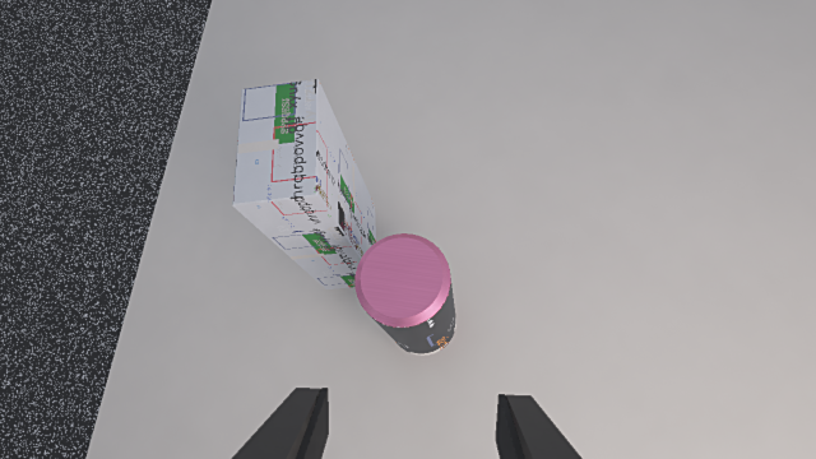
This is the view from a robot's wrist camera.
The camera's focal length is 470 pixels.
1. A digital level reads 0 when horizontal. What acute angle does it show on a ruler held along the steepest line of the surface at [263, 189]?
0 degrees
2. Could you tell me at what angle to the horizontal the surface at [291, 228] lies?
90 degrees
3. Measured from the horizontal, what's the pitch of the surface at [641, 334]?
0 degrees
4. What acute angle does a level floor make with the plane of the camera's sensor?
23 degrees
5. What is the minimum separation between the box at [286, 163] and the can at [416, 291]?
2.2 centimeters
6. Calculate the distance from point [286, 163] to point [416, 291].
9.5 centimeters
